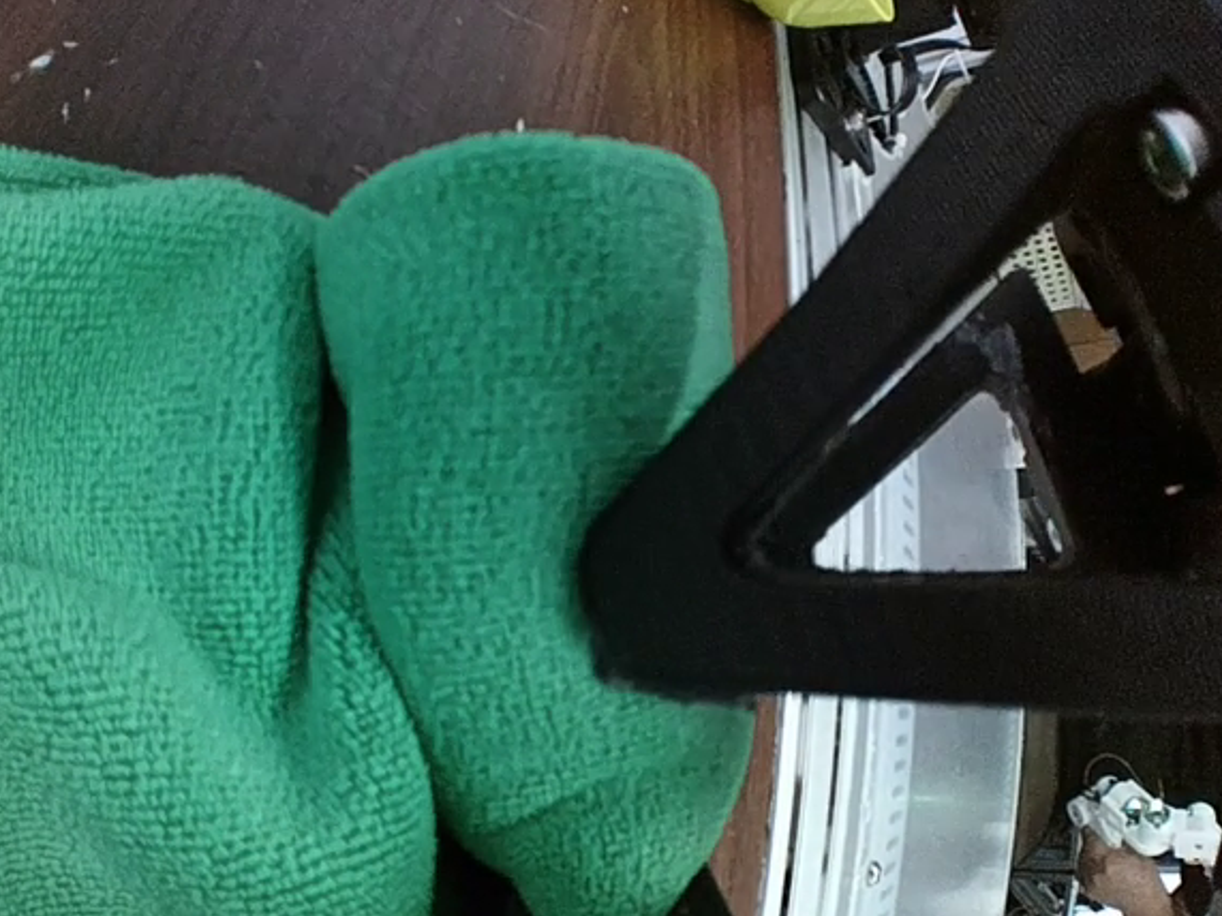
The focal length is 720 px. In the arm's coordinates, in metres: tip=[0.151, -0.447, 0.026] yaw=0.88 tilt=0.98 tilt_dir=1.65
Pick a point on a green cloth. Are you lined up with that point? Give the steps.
Green cloth: pixel (230, 630)
Going straight down, the gripper lands at: (489, 832)
Gap right in the picture ≈ -0.050 m
Gap up in the picture ≈ 0.032 m
Picture right, in the arm's axes = (cos(yaw), sin(yaw)) = (cos(0.88), sin(0.88)) = (0.637, 0.771)
Picture up, in the arm's axes = (-sin(yaw), cos(yaw)) = (-0.771, 0.637)
Move = gap right × picture right + gap up × picture up = -0.050 × (0.637, 0.771) + 0.032 × (-0.771, 0.637) = (-0.057, -0.018) m
Goal = tip + move = (0.151, -0.447) + (-0.057, -0.018) = (0.094, -0.465) m
Length of the move = √((-0.057)² + (-0.018)²) = 0.060 m
Lined up (within 0.02 m)? 0.060 ≥ 0.02, so no
